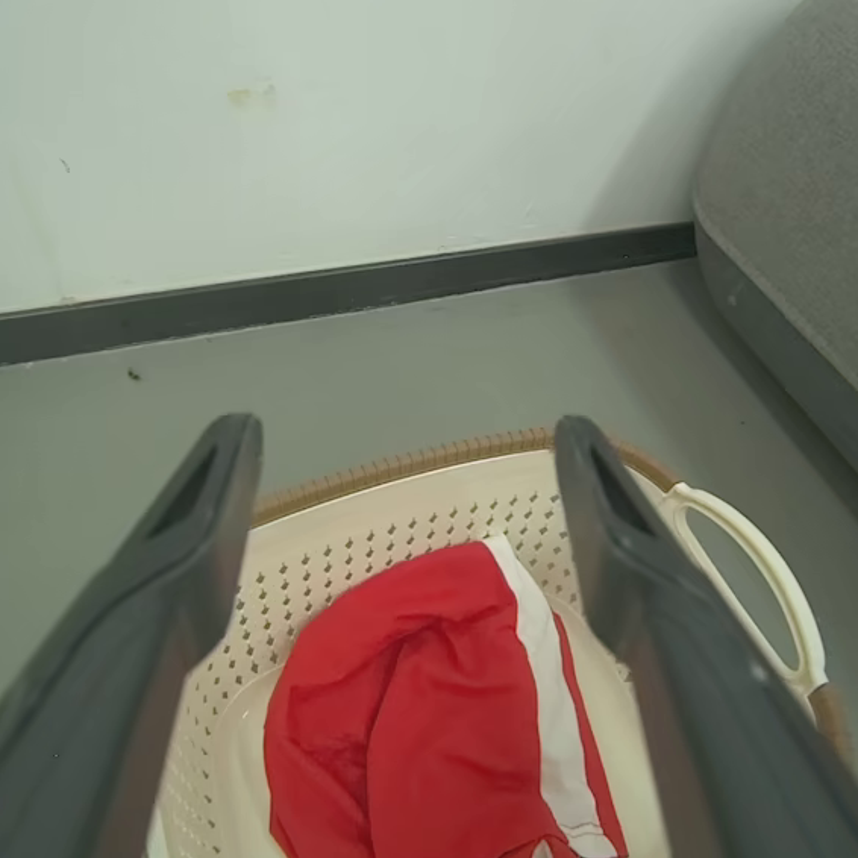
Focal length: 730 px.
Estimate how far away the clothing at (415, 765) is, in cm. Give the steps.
Physical size ≈ 18.1 cm
Opposite edges: (271, 807), (585, 718)
Apparent size = √((585 − 271)² + (807 − 718)²) = 326 px
Distance from the camera = focal length × physical size ÷ apparent size = 730 × 18.1 ÷ 326 = 40.5 cm
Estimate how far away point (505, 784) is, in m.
0.39
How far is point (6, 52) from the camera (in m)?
0.41
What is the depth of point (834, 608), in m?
0.52
